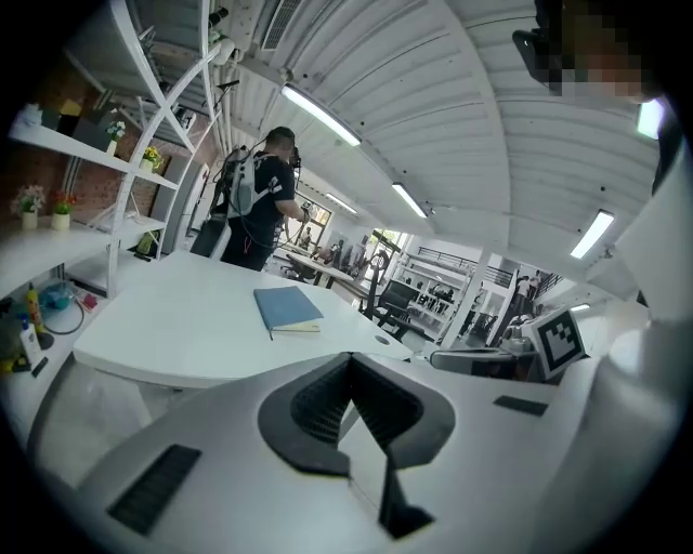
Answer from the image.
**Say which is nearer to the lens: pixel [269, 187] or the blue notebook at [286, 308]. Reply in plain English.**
The blue notebook at [286, 308], by the look of it.

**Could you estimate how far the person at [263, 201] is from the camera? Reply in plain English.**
The camera is 88.0 cm from the person at [263, 201].

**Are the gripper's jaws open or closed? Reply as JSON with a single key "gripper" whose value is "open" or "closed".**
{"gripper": "open"}

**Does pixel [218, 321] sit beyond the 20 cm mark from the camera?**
yes

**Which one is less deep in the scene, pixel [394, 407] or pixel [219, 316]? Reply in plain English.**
Pixel [394, 407] is in front.

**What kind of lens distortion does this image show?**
Strong fisheye distortion with dark corners

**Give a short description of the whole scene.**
This is a wide fisheye view of a bright indoor workspace with a white ceiling and strip lights, seen from above a gripper. A white table stands in front, and a person in dark clothes wearing a backpack stands behind it. Shelves with small potted flowers are on the left, and more furniture fills the background.

